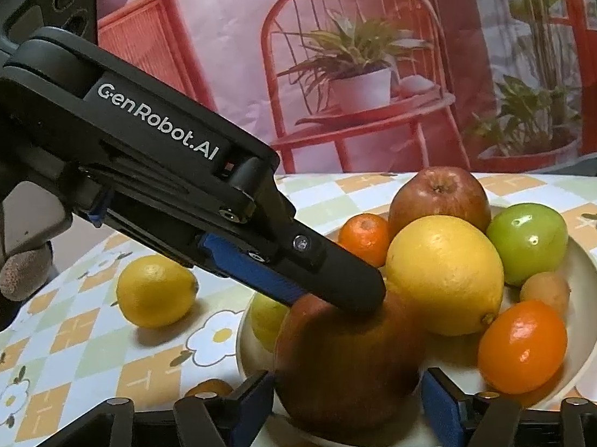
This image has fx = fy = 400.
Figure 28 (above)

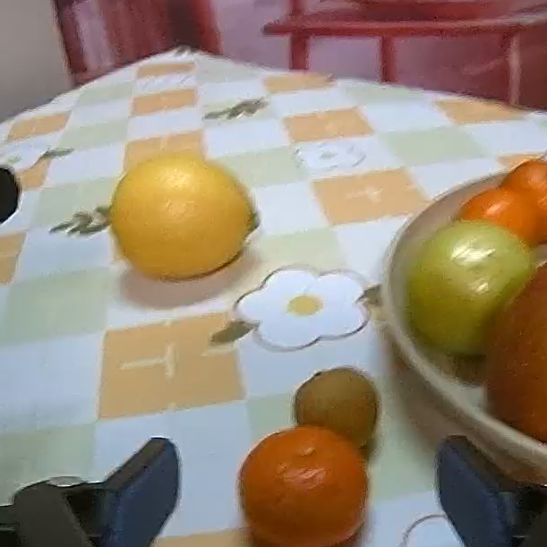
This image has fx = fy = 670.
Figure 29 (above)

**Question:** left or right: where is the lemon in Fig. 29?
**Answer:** left

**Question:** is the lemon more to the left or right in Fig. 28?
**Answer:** left

